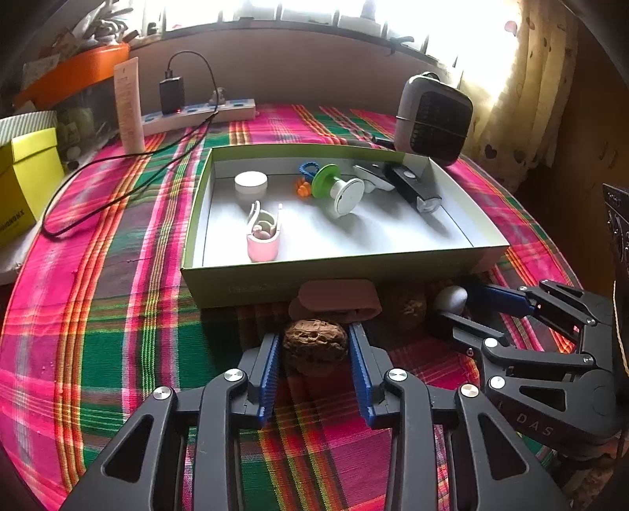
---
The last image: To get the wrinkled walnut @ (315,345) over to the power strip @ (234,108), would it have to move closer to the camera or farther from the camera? farther
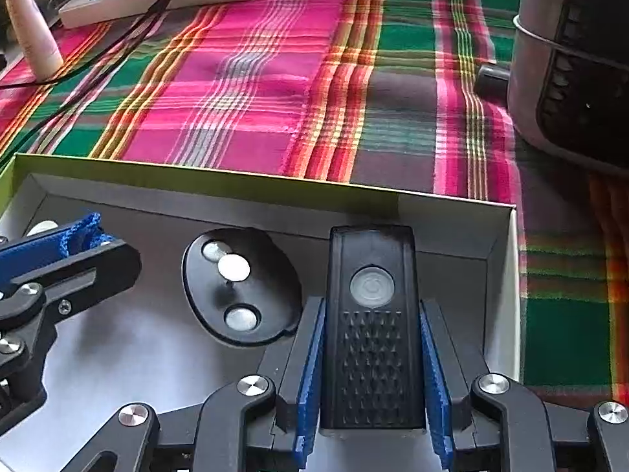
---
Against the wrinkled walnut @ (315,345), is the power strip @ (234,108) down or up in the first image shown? up
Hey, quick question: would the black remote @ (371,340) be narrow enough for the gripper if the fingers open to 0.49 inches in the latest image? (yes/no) no
